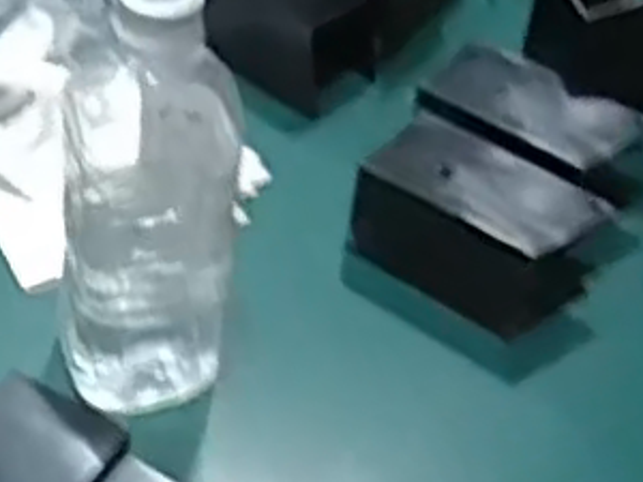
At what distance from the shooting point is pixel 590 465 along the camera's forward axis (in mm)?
601

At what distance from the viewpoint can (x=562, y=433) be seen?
2.003 ft

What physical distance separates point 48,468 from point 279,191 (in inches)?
9.80

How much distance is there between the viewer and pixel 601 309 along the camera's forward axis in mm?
659

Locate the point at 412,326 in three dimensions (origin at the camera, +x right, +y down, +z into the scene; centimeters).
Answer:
(4.2, 4.0, 64.2)

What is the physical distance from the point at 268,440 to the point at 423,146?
0.16 m

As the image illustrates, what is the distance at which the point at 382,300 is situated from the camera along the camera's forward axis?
2.140ft

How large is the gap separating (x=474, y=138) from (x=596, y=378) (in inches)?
4.80

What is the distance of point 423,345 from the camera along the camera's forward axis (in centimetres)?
63.4

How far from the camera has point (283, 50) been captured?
736 millimetres

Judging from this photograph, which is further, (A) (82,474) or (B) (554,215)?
(B) (554,215)

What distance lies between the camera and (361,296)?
0.65 m

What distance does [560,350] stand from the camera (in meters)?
0.64

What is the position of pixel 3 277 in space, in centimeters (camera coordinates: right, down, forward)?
(-14.8, 1.7, 62.1)

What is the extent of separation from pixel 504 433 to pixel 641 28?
222 millimetres

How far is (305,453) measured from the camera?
58.9 centimetres

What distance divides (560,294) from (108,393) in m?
0.22

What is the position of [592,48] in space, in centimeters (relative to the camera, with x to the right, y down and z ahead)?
(13.3, -9.6, 68.7)

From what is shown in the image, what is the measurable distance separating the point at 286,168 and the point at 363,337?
0.378ft

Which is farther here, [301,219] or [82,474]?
[301,219]
